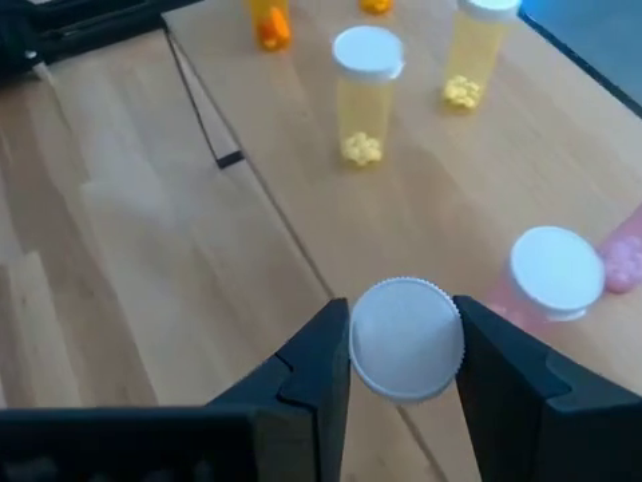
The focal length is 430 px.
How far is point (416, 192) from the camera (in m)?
0.208
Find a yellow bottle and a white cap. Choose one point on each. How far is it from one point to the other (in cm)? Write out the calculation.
Yellow bottle: pixel (367, 46), depth ≈ 16.4 cm
White cap: pixel (404, 316), depth ≈ 9.4 cm
Gap in the image plane ≈ 9.1 cm
Depth gap = 16.4 − 9.4 = 7.0 cm
Distance = √(gap in the image plane² + depth gap²) = √(9.1² + 7.0²) = 11.5 cm
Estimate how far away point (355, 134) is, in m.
0.195
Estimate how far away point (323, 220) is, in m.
0.198
